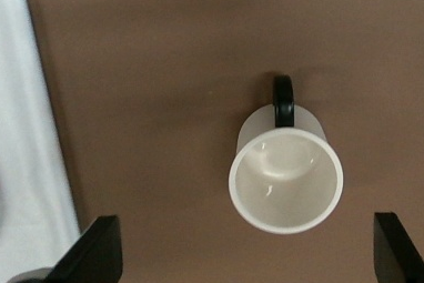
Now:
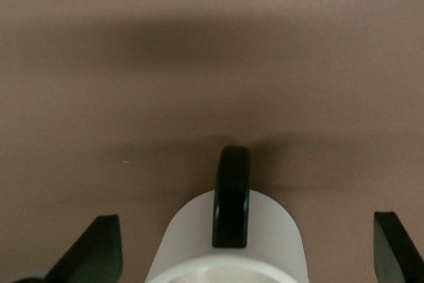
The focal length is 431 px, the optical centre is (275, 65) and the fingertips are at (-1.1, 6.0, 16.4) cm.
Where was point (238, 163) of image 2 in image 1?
[286, 83]
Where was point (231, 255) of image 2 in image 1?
[287, 131]
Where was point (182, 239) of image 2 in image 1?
[252, 129]
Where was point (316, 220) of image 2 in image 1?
[338, 124]
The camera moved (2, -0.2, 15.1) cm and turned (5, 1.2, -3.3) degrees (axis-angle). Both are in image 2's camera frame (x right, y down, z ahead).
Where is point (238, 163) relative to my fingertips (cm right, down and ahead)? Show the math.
Match in image 1: (286, 83)
Lens distortion: small
Without the rotation = (286, 83) rotated by (-5, -1.2, 3.3) degrees = (275, 121)
Disparity in y = 121 - 163 = -42 px
Pixels from centre = 121 - 65 = 56 px
Depth = (focal length · move down - pixels from centre · move ahead) / disparity = (431 · (-0.2) - 56 · 15.1) / (-42) = (-86.2 - 845.6) / (-42) = -931.8 / (-42) = 22.2 cm
Right of the camera = (x - centre x) · depth / focal length = (238 - 275) · 22.2 / 431 = -1.9 cm
Down from the camera = (y - centre y) · depth / focal length = (163 - 65) · 22.2 / 431 = 5.0 cm
From the fingertips = (right, down, depth) - fingertips = (-1.9, 5.0, 22.2) - (-1.1, 6.0, 16.4) = (-0.8, -1.0, 5.8) cm
Between the fingers? no
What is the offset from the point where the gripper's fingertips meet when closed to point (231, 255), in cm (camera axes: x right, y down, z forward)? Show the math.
Match in image 1: (287, 131)
Lens distortion: small
Without the rotation = (287, 131) rotated by (-5, -1.2, 3.3) degrees = (273, 170)
Disparity in y = 170 - 255 = -85 px
Pixels from centre = 170 - 65 = 105 px
Depth = (focal length · move down - pixels from centre · move ahead) / disparity = (431 · (-0.2) - 105 · 15.1) / (-85) = (-86.2 - 1585.5) / (-85) = -1671.7 / (-85) = 19.7 cm
Right of the camera = (x - centre x) · depth / focal length = (231 - 275) · 19.7 / 431 = -2.0 cm
Down from the camera = (y - centre y) · depth / focal length = (255 - 65) · 19.7 / 431 = 8.7 cm
From the fingertips = (right, down, depth) - fingertips = (-2.0, 8.7, 19.7) - (-1.1, 6.0, 16.4) = (-0.9, 2.7, 3.3) cm
Between the fingers? no
